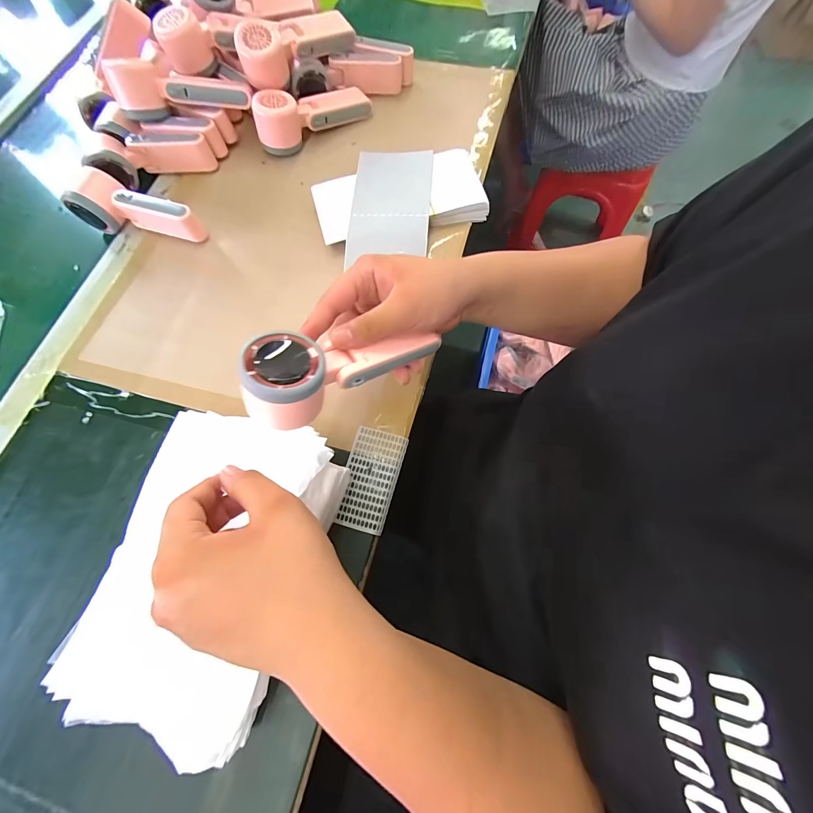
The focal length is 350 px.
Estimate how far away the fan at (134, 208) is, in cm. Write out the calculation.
Opposite edges: (67, 186), (205, 241)
Physical span ~ 18.2 cm
Span in the image = sqrt((205 - 67)**2 + (241 - 186)**2) = 149 px
Depth = focal length * physical span / span in the image = 350 * 18.2 / 149 = 42.8 cm
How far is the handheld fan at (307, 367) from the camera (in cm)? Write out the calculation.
Opposite edges: (242, 351), (437, 350)
Physical span ~ 15.7 cm
Span in the image = sqrt((437 - 242)**2 + (351 - 350)**2) = 195 px
Depth = focal length * physical span / span in the image = 350 * 15.7 / 195 = 28.2 cm
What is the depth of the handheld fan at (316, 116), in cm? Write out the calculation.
Opposite edges: (252, 115), (371, 112)
Physical span ~ 16.6 cm
Span in the image = sqrt((371 - 252)**2 + (115 - 112)**2) = 119 px
Depth = focal length * physical span / span in the image = 350 * 16.6 / 119 = 48.8 cm
